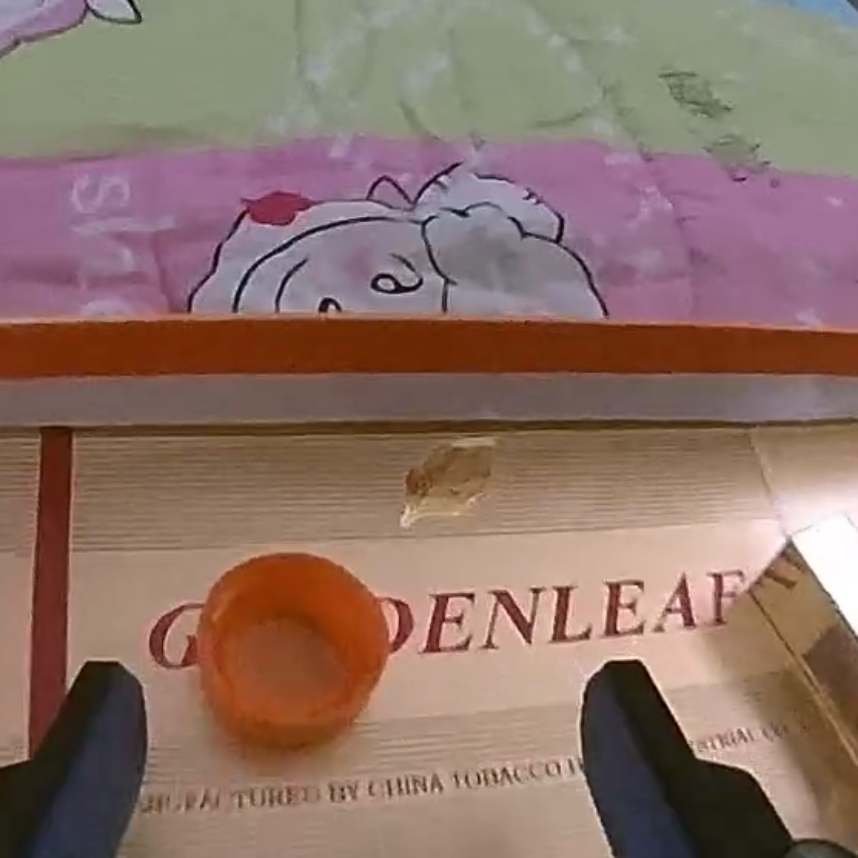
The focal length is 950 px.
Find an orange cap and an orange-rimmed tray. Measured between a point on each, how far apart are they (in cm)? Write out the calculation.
Orange cap: pixel (296, 647), depth ≈ 15.2 cm
Orange-rimmed tray: pixel (458, 339), depth ≈ 16.9 cm
Difference in the image plane ≈ 5.9 cm
Depth difference = 16.9 - 15.2 = 1.7 cm
Straight-line distance = √(difference in the image plane² + depth difference²) = √(5.9² + 1.7²) = 6.1 cm
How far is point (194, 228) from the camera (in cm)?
21.4
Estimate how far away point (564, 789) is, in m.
0.148
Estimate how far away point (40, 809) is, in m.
0.087
